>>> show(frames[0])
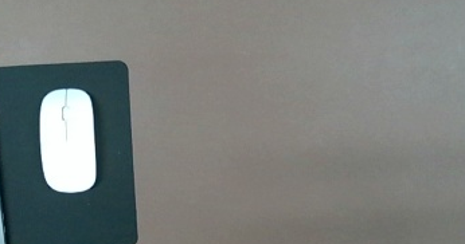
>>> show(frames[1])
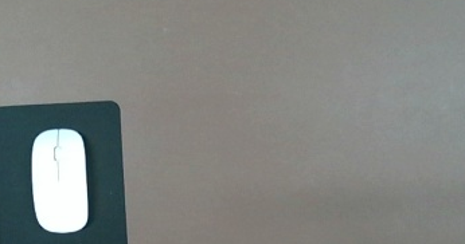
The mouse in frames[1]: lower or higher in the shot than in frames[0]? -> Lower.
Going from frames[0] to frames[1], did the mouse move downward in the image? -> Yes.
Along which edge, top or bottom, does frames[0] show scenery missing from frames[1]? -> Bottom.
